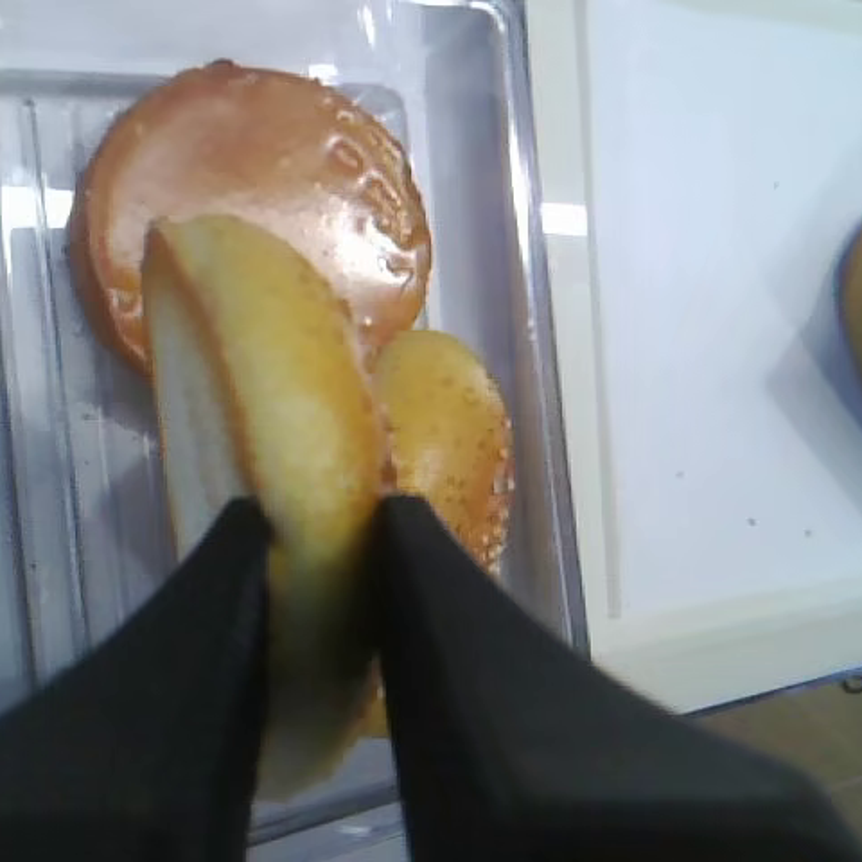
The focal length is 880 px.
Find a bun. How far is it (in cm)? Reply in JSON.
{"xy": [268, 148], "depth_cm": 22.7}
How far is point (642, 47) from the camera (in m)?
0.297
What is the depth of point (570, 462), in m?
0.282
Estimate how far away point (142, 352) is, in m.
0.215
